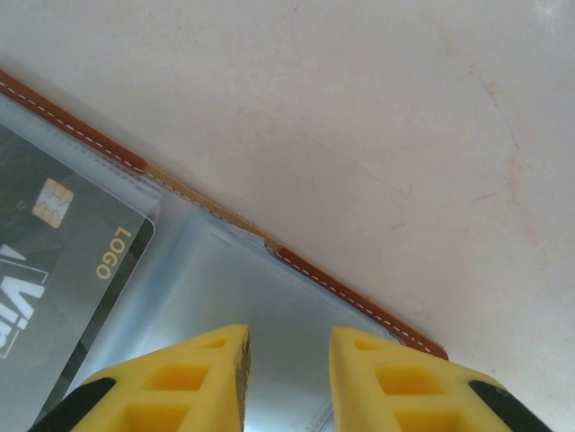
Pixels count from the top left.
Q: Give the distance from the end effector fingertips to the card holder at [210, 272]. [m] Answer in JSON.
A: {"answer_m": 0.031}
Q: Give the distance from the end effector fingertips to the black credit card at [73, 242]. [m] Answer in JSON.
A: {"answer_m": 0.071}
